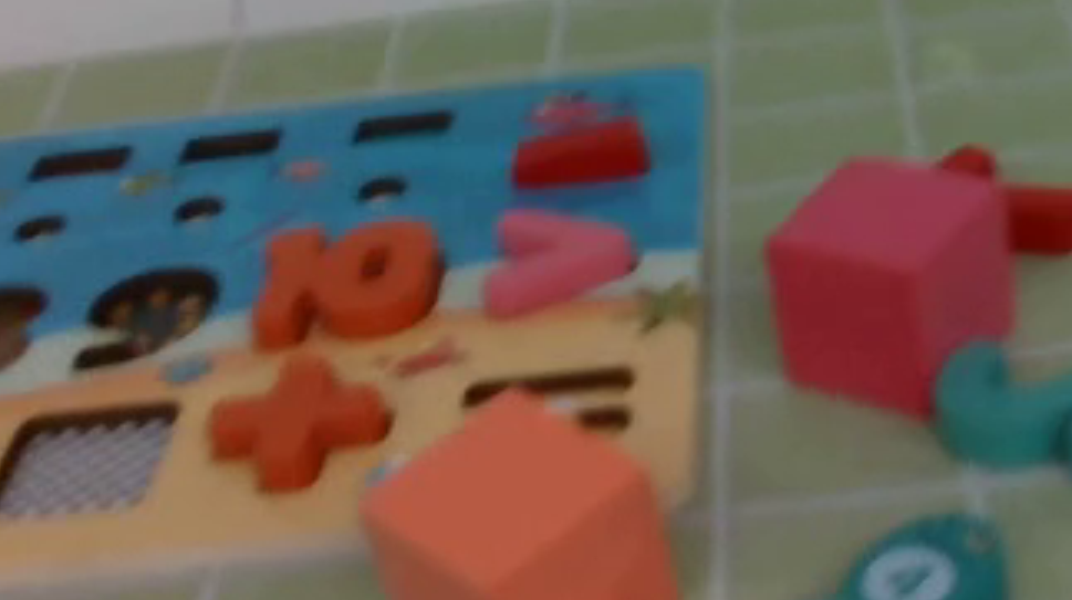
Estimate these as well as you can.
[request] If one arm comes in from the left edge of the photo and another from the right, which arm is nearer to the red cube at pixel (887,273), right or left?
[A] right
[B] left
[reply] [A] right
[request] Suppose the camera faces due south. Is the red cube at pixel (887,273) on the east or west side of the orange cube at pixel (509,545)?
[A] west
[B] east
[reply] [A] west
